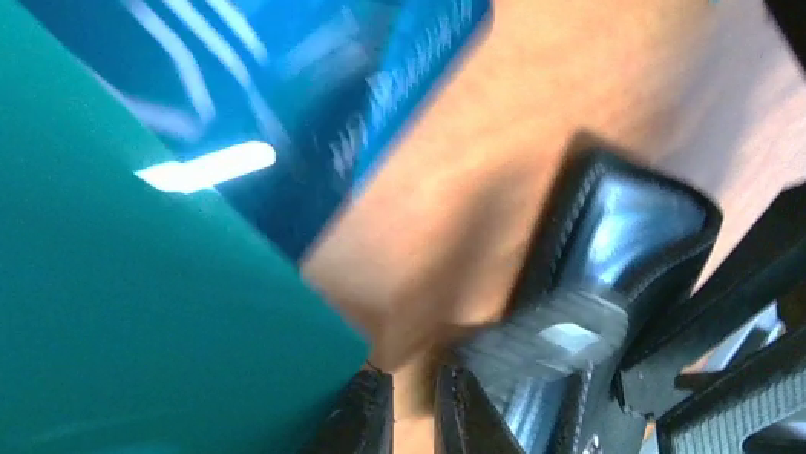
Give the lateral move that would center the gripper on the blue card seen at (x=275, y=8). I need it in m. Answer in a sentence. Measured left/right from the fingertips, the blue card seen at (x=275, y=8) sits 0.013 metres left.
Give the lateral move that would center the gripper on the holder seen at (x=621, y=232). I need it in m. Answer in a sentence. Measured left/right from the fingertips, the holder seen at (x=621, y=232) sits 0.045 metres right.
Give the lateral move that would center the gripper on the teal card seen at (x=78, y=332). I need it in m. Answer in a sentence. Measured left/right from the fingertips, the teal card seen at (x=78, y=332) sits 0.030 metres left.
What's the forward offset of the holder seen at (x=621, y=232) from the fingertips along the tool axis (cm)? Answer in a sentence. The gripper's remaining advance to be level with the holder seen at (x=621, y=232) is 4.2 centimetres.
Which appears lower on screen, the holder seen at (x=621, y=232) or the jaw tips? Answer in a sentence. The jaw tips are lower in the picture.
